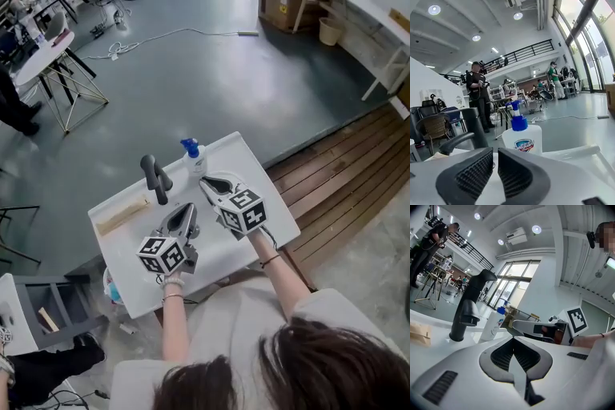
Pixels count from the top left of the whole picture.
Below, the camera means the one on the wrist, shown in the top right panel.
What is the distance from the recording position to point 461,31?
4.286 m

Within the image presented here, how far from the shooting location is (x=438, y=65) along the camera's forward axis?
569.0 cm

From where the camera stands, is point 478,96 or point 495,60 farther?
point 495,60

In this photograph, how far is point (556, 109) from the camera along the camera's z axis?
2.428m

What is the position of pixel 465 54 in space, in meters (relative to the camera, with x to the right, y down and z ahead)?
(-3.481, -3.779, 5.787)

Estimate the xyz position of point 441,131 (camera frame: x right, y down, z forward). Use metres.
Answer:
(-0.965, 0.413, 0.967)

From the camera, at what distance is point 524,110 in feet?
10.956

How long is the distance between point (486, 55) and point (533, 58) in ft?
12.337

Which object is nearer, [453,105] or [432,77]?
[432,77]

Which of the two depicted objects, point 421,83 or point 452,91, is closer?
point 421,83

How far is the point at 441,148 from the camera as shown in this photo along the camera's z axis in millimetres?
121

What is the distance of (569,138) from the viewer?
0.984 meters

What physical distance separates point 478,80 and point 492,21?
17.926 ft

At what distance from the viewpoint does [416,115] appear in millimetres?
1429

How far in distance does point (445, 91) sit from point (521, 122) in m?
4.757

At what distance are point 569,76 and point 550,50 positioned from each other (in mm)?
2273

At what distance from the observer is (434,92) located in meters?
2.976
